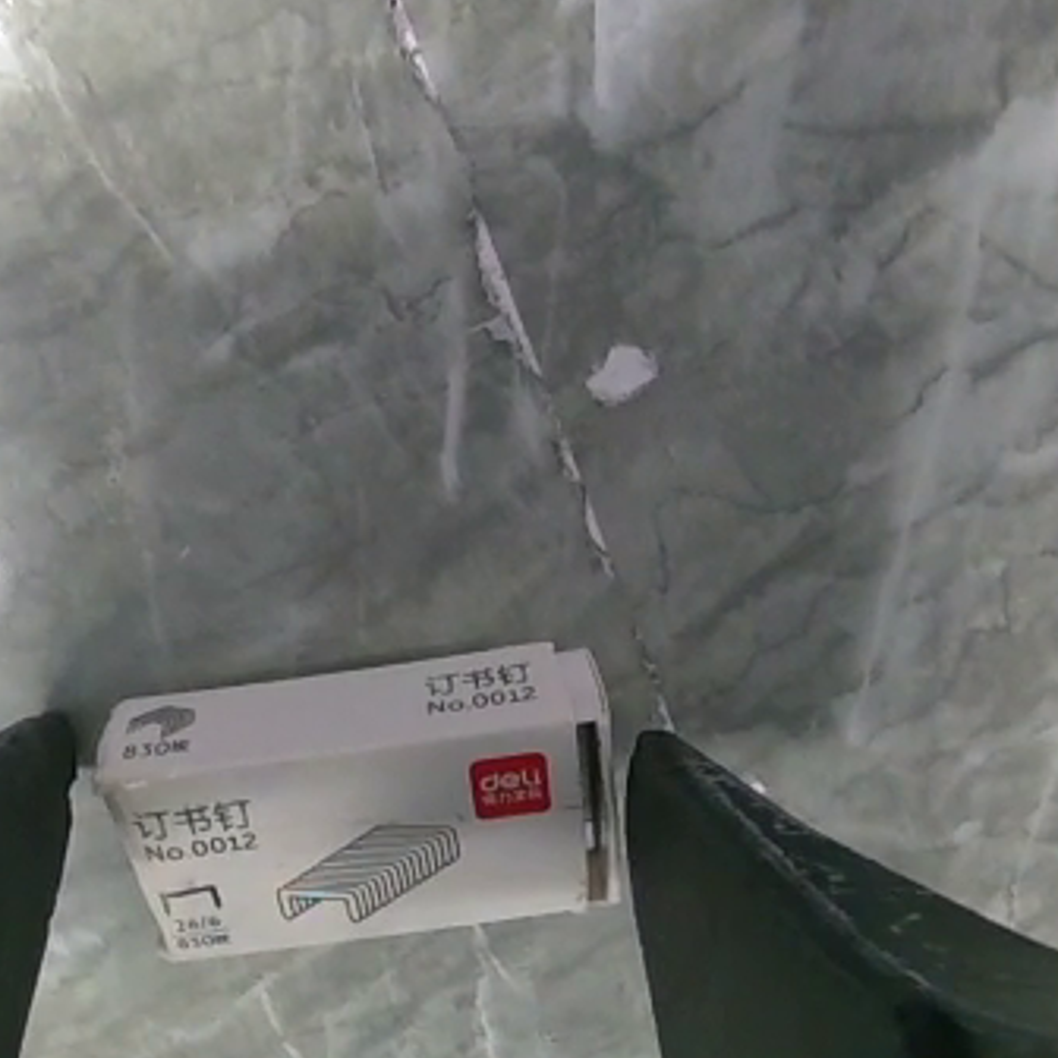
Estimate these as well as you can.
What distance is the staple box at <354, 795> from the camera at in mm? 137 mm
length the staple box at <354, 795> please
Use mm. 55 mm
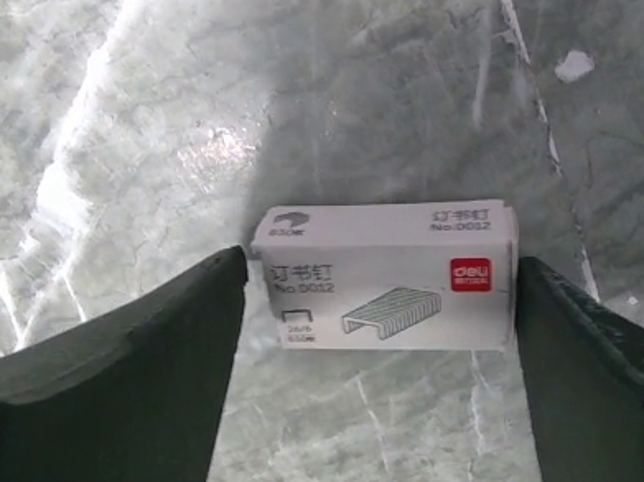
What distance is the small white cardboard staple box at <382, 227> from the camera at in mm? 135 mm
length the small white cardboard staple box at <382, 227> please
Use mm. 53 mm
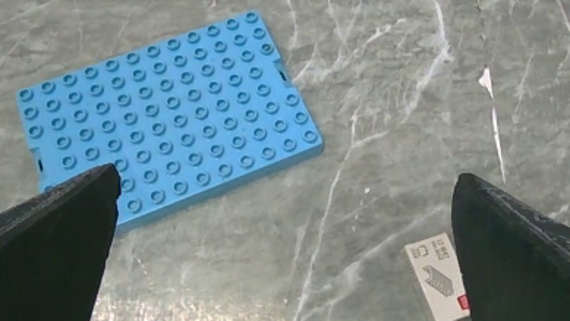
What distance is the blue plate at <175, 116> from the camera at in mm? 411 mm
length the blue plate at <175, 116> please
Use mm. 188 mm
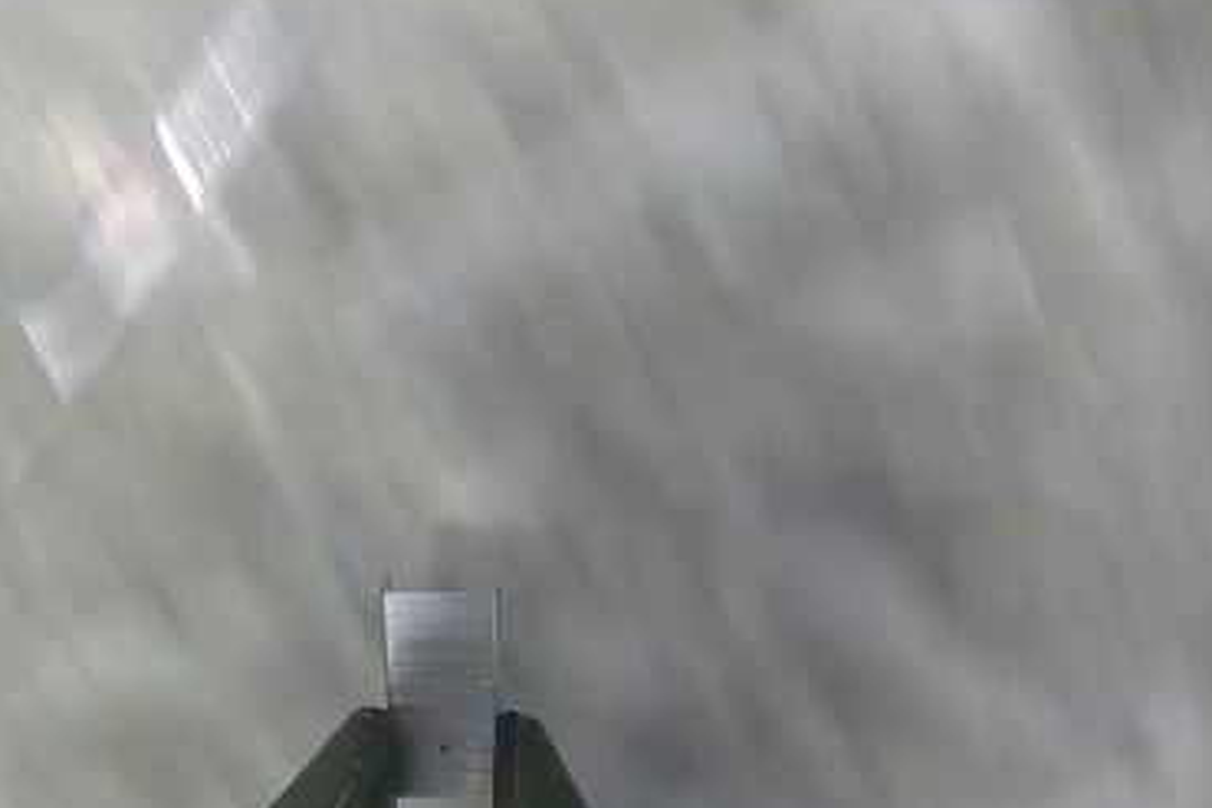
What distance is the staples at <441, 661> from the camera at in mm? 146 mm
